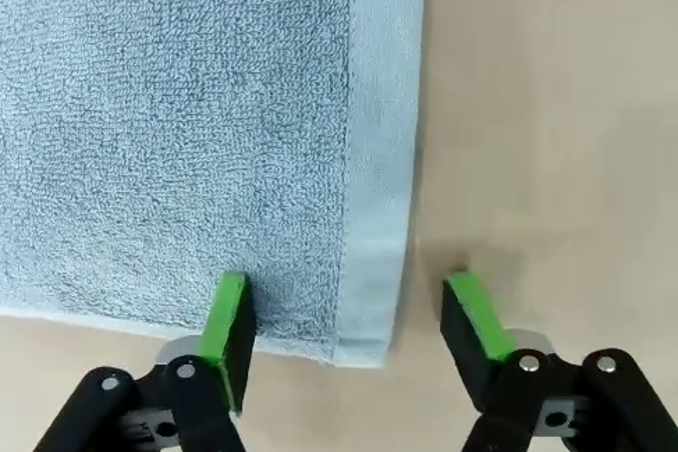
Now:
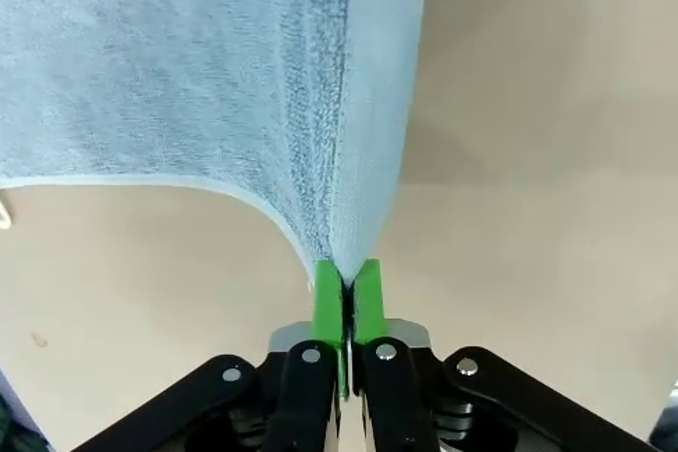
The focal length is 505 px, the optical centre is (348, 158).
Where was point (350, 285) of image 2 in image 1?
on the gripper
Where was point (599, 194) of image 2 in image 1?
hidden
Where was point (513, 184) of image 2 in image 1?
[407, 349]
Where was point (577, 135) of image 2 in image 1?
[504, 285]
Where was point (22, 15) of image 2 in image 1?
out of view
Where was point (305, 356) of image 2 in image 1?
on the gripper
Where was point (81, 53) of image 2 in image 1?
out of view
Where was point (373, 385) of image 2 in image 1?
on the gripper
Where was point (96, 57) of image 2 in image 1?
out of view
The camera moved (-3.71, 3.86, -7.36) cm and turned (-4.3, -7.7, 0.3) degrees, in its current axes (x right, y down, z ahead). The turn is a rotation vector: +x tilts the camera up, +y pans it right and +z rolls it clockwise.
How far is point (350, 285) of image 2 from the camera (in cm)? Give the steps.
Same point in image 1: it moves with the camera, so can't triangulate
Depth ≈ 14.1 cm
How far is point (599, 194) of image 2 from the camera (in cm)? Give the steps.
Same point in image 1: hidden, so can't triangulate
Depth ≈ 22.5 cm
